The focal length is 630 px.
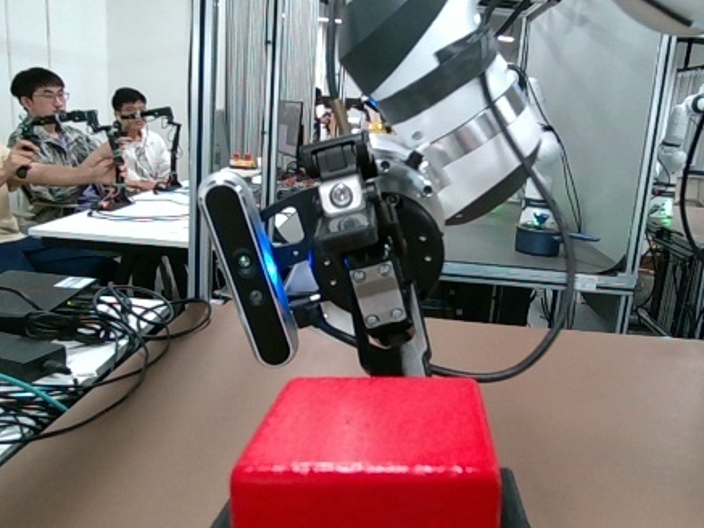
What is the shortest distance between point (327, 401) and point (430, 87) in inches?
12.94

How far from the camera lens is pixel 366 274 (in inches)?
16.54

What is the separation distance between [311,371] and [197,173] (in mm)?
580

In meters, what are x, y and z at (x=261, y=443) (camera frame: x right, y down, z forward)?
(-0.016, 0.033, 0.117)

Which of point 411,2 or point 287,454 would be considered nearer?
point 287,454

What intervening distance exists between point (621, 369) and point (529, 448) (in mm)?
431

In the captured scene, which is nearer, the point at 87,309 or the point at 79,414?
the point at 79,414

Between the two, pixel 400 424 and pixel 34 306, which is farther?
pixel 34 306

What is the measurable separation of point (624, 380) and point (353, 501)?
1158mm

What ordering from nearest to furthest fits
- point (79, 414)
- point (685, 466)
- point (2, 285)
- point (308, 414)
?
1. point (308, 414)
2. point (685, 466)
3. point (79, 414)
4. point (2, 285)

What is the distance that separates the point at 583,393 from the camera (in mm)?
1068

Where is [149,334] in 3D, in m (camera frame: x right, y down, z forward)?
(-0.386, 0.135, 1.242)

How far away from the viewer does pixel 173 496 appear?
0.73m

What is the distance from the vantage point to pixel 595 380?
112.3 cm

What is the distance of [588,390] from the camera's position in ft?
3.53

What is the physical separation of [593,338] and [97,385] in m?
1.01

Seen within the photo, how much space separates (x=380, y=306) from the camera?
0.42 metres

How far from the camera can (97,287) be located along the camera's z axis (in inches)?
56.68

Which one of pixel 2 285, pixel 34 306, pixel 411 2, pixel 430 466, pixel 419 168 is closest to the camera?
pixel 430 466

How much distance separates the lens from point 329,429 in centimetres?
12.3

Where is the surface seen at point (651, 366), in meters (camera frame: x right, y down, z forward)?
(0.612, 0.210, 1.217)

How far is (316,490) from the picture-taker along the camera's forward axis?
0.11 metres

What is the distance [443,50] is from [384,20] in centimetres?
4.4
